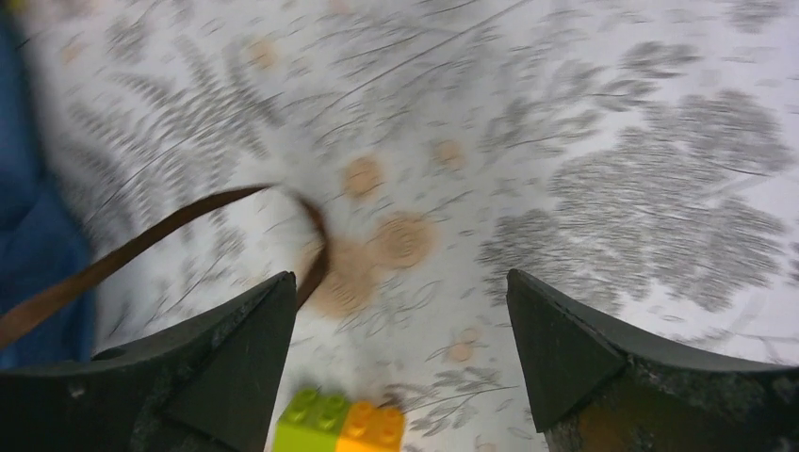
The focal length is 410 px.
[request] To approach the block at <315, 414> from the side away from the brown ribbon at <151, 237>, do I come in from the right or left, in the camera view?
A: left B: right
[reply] B
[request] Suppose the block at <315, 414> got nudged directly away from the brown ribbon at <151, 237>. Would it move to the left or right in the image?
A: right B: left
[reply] A
